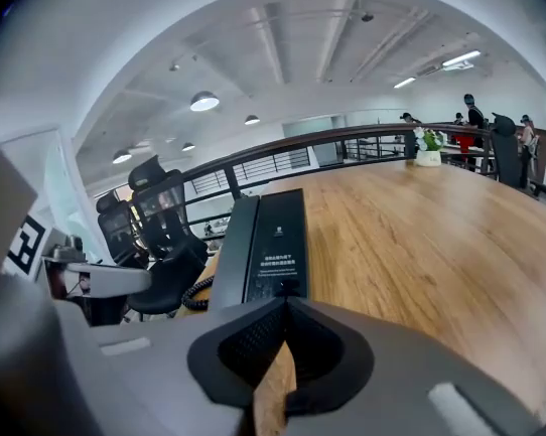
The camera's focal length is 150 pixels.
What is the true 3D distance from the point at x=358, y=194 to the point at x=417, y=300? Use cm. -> 36.6
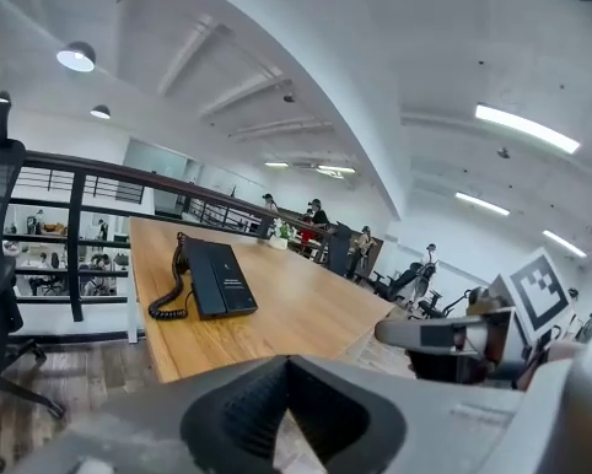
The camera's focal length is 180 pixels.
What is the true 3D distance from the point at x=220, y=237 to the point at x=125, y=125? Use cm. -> 613.9
